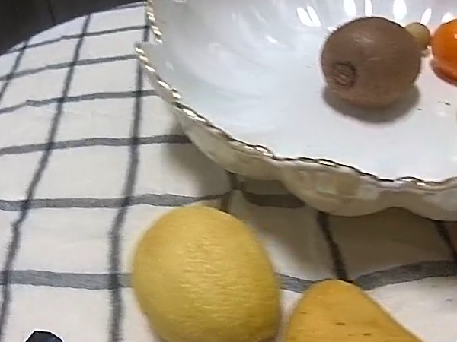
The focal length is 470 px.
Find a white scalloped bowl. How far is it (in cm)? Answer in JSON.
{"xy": [235, 66], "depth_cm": 30.9}
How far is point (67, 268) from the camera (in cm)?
21.9
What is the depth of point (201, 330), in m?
0.16
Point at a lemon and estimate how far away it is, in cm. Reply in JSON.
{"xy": [205, 279], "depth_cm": 16.0}
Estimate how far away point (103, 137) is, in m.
0.29
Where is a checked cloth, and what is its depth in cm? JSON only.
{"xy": [22, 172], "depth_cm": 26.9}
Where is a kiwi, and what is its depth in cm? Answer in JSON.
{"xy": [369, 61], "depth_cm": 25.1}
